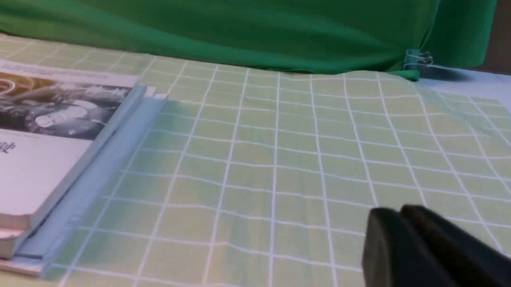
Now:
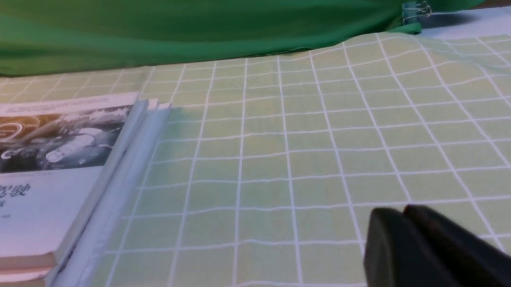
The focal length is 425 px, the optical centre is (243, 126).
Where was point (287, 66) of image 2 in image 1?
[286, 85]
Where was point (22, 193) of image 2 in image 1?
[5, 150]
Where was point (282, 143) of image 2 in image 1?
[271, 156]
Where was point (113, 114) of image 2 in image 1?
[110, 92]
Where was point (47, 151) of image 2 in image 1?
[38, 115]
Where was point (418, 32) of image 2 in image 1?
[415, 80]
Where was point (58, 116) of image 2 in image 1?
[53, 82]
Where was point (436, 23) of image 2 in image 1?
[433, 75]
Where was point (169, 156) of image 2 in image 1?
[158, 145]
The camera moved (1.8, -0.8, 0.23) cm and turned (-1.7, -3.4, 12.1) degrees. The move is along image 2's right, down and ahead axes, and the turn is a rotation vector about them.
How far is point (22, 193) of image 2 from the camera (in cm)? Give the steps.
Match in image 1: (5, 150)
Lens distortion: small
Without the rotation = (5, 150) rotated by (1.7, 3.4, -12.1) degrees = (46, 182)
Parallax in x = 46 − 22 = 24 px
Pixels from centre = 46 − 243 = -197 px
Depth = (focal length × move right − pixels from centre × move ahead) ÷ parallax = (425 × 1.8 − (-197) × 0.23) ÷ 24 = (765 − (-45.31)) ÷ 24 = 810.31 ÷ 24 = 33.8 cm
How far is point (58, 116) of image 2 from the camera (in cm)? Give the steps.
Match in image 1: (53, 82)
Lens distortion: small
Without the rotation = (53, 82) rotated by (1.7, 3.4, -12.1) degrees = (76, 108)
Parallax in x = 76 − 58 = 18 px
Pixels from centre = 76 − 243 = -167 px
Depth = (focal length × move right − pixels from centre × move ahead) ÷ parallax = (425 × 1.8 − (-167) × 0.23) ÷ 18 = (765 − (-38.41)) ÷ 18 = 803.41 ÷ 18 = 44.6 cm
